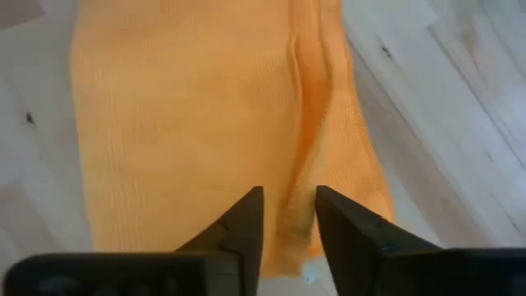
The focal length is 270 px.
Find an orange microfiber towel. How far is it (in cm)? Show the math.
Pixel: (216, 102)
Opposite edges: (80, 137), (367, 137)
Size in the image = 367 - 80 = 287 px
Real size ~ 17.1 cm
Depth = focal length * real size / size in the image = 270 * 17.1 / 287 = 16.1 cm
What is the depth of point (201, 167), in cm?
14.9
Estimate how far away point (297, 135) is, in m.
0.166
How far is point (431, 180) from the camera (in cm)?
19.1
